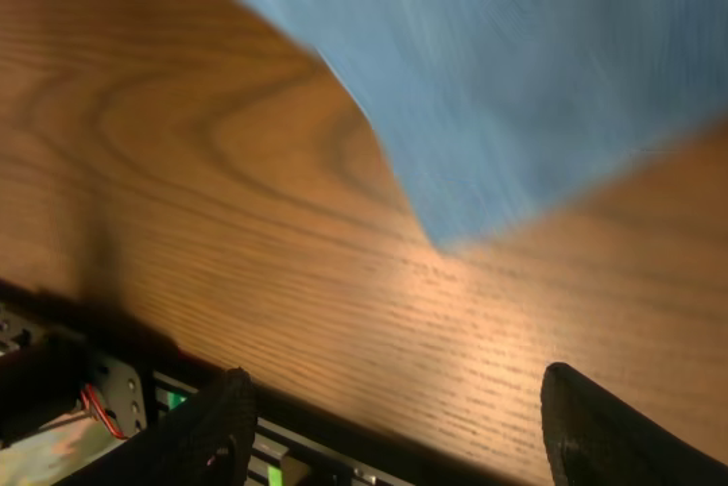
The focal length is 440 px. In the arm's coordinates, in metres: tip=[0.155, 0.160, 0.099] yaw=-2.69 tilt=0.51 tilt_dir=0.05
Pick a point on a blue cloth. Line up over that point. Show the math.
Blue cloth: at (521, 93)
Going straight down, the gripper lands at: (508, 266)
Offset right in the image ≈ 0.000 m
Offset up in the image ≈ 0.073 m
Image right, in the arm's axes = (cos(yaw), sin(yaw)) = (cos(-2.69), sin(-2.69)) = (-0.900, -0.436)
Image up, in the arm's axes = (-sin(yaw), cos(yaw)) = (0.436, -0.900)
Move = offset right × image right + offset up × image up = 0.000 × (-0.900, -0.436) + 0.073 × (0.436, -0.900) = (0.032, -0.066) m
New position = tip + move = (0.155, 0.160) + (0.032, -0.066) = (0.187, 0.094) m
Distance to move = √(0.032² + (-0.066)²) = 0.073 m
Already lined up (within 0.02 m)? 0.073 ≥ 0.02, so no
